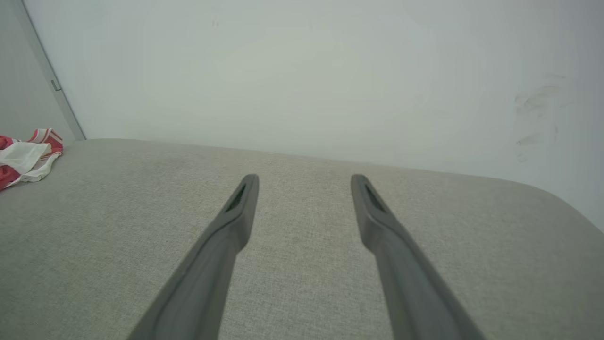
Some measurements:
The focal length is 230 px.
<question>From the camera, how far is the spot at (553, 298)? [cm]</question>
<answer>That's 20.9 centimeters.</answer>
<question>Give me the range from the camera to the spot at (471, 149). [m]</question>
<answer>It's about 0.557 meters away.</answer>
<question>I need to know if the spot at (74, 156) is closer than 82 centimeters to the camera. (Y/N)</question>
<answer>Y.</answer>
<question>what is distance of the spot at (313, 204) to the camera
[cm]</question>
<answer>Depth: 32.3 centimeters.</answer>
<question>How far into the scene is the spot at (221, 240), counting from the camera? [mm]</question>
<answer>Roughly 75 millimeters from the viewpoint.</answer>
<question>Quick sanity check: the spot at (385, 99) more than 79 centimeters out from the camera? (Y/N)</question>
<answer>N.</answer>
